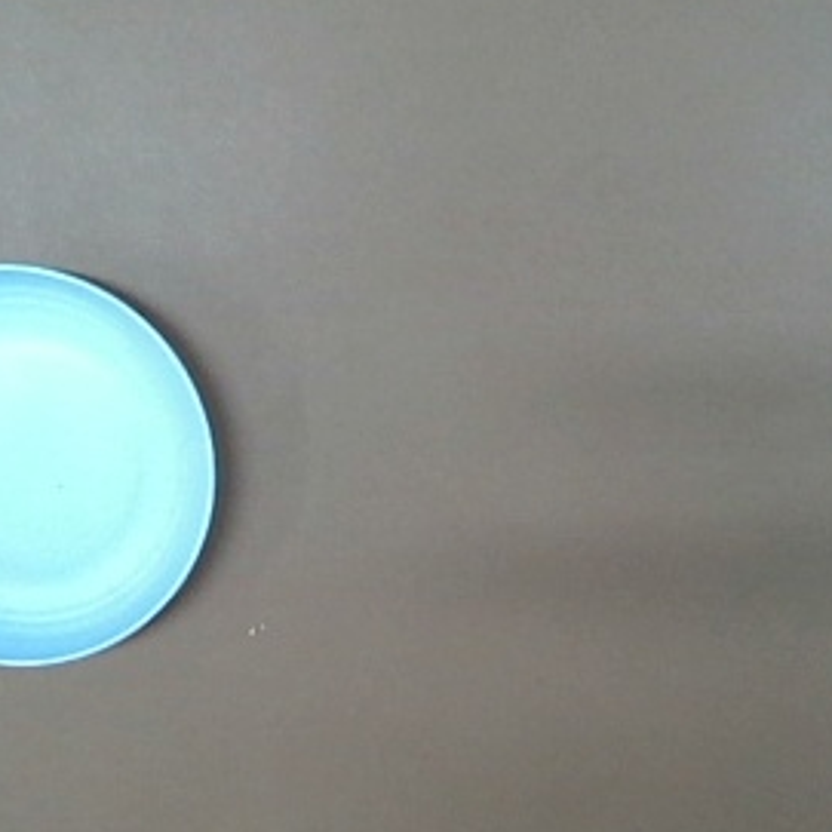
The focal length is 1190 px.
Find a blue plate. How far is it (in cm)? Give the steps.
Location: (10, 437)
Edge pixels: (13, 265), (13, 664)
Apparent span = 664 − 265 = 399 px
Actual span ≈ 19.9 cm
Depth = focal length × actual span / apparent span = 1190 × 19.9 / 399 = 59.4 cm
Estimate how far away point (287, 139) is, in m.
0.58
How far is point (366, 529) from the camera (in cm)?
60.8
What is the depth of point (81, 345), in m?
0.59
